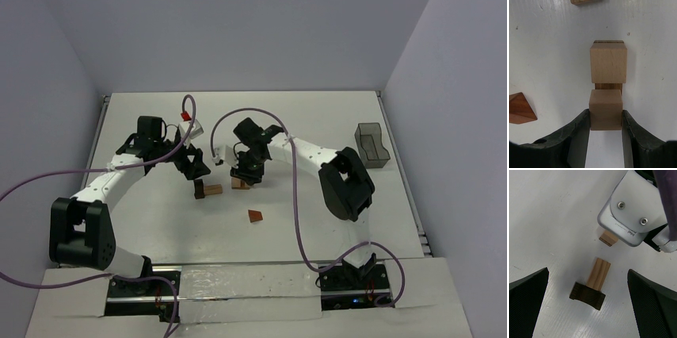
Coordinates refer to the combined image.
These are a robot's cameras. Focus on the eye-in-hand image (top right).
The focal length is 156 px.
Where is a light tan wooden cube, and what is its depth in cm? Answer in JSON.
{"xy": [605, 103], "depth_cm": 13.5}
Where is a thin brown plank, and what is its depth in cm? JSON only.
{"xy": [608, 86], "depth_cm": 14.8}
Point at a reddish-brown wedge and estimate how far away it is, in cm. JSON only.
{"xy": [510, 108], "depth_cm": 16.2}
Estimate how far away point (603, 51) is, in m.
0.122
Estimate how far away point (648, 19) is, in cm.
15.1
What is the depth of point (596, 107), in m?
0.136
